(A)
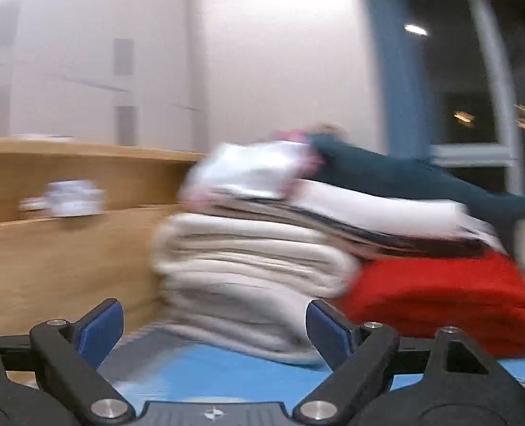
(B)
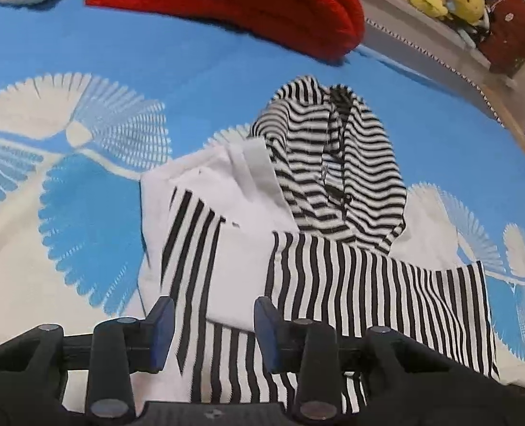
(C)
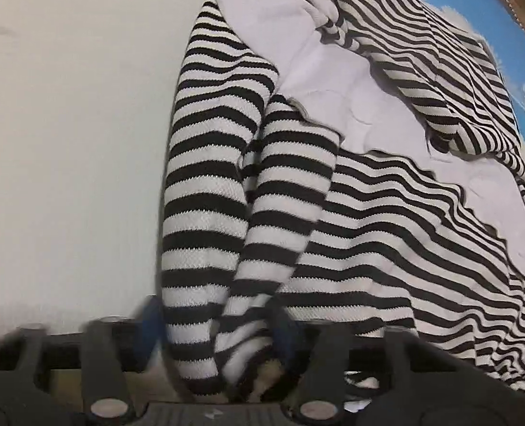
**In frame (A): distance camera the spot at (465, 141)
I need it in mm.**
1897

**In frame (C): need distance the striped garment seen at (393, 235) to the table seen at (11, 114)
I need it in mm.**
232

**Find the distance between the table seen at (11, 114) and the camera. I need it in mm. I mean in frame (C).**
155

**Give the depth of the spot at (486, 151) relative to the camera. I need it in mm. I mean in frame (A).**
1826

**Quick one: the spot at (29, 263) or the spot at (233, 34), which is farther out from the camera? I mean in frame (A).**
spot at (233, 34)

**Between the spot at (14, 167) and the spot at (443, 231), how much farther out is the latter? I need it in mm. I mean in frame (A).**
135

